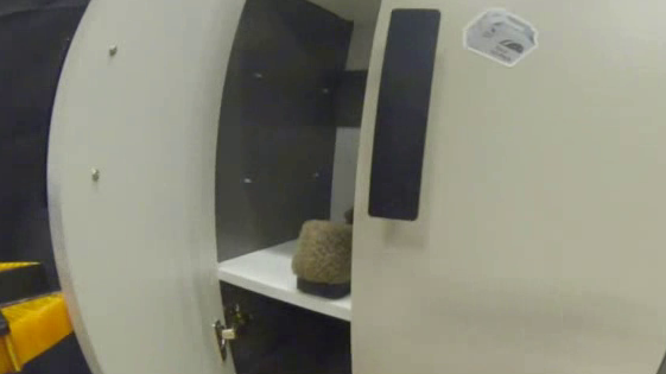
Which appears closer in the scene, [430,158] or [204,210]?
[430,158]

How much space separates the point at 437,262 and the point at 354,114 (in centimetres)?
47.5

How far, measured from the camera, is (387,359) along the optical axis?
0.897 ft

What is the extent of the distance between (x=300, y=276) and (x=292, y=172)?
25.1cm

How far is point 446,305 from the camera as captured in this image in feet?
0.817

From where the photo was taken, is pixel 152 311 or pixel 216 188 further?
pixel 216 188

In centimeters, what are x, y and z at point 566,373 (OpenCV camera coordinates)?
(17.1, 15.8, 21.4)

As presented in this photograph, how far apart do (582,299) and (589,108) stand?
5.94 inches

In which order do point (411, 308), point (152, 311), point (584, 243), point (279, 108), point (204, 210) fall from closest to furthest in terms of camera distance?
1. point (584, 243)
2. point (411, 308)
3. point (152, 311)
4. point (204, 210)
5. point (279, 108)

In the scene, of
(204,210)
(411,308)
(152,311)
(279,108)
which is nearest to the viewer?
(411,308)

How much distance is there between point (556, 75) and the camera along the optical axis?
0.204 metres

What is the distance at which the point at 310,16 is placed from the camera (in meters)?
0.561

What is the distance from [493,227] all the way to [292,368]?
17.36 inches

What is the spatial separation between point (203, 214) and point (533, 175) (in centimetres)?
36.2

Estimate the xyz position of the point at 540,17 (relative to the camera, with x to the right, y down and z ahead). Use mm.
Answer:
(121, -136, 203)

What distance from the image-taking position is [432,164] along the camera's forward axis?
0.243 meters

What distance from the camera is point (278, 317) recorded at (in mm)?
569

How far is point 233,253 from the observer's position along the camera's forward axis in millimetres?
494

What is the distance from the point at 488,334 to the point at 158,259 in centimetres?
34.1

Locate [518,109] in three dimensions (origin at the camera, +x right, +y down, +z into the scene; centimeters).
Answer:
(11.2, -6.0, 21.7)

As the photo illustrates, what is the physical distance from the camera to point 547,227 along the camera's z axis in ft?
0.710

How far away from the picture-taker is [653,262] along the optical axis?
18.5 cm

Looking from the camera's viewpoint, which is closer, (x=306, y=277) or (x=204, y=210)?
(x=306, y=277)
